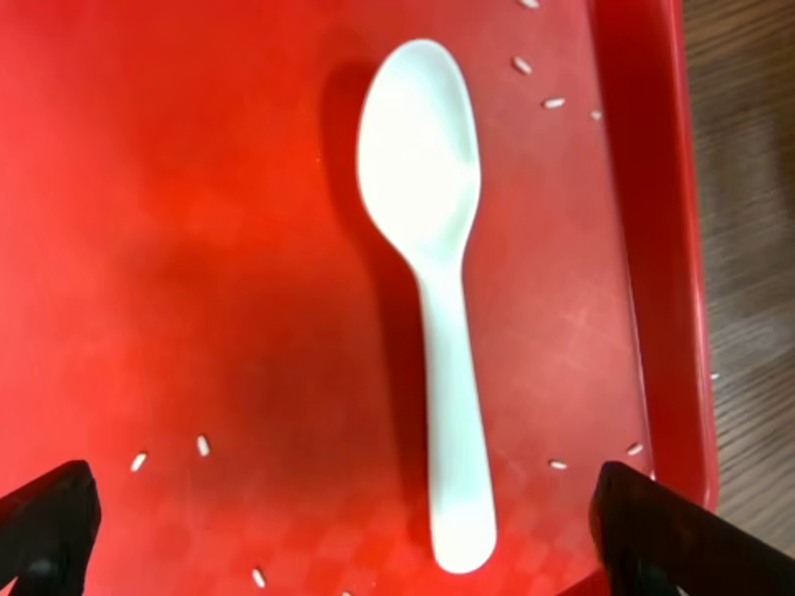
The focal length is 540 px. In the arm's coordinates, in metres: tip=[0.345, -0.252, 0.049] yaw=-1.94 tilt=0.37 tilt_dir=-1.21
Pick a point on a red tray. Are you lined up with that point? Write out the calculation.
Red tray: pixel (115, 280)
Going straight down, the gripper lands at: (289, 381)
Error right in the picture ≈ -0.042 m
Error up in the picture ≈ 0.030 m
Picture right, in the arm's axes = (cos(yaw), sin(yaw)) = (cos(-1.94), sin(-1.94)) = (-0.361, -0.933)
Picture up, in the arm's axes = (-sin(yaw), cos(yaw)) = (0.933, -0.361)
Move = error right × picture right + error up × picture up = -0.042 × (-0.361, -0.933) + 0.030 × (0.933, -0.361) = (0.043, 0.028) m
Target = tip + move = (0.345, -0.252) + (0.043, 0.028) = (0.388, -0.224) m
Distance to move = √(0.043² + 0.028²) = 0.051 m
Lined up (within 0.02 m)? 0.051 ≥ 0.02, so no
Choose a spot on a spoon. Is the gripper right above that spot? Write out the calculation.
Spoon: pixel (418, 146)
Going straight down, the gripper lands at: (289, 381)
Error right in the picture ≈ 0.031 m
Error up in the picture ≈ 0.062 m
Picture right, in the arm's axes = (cos(yaw), sin(yaw)) = (cos(-1.94), sin(-1.94)) = (-0.361, -0.933)
Picture up, in the arm's axes = (-sin(yaw), cos(yaw)) = (0.933, -0.361)
Move = error right × picture right + error up × picture up = 0.031 × (-0.361, -0.933) + 0.062 × (0.933, -0.361) = (0.047, -0.051) m
Target = tip + move = (0.345, -0.252) + (0.047, -0.051) = (0.392, -0.303) m
Distance to move = √(0.047² + (-0.051)²) = 0.069 m
Lined up (within 0.02 m)? 0.069 ≥ 0.02, so no
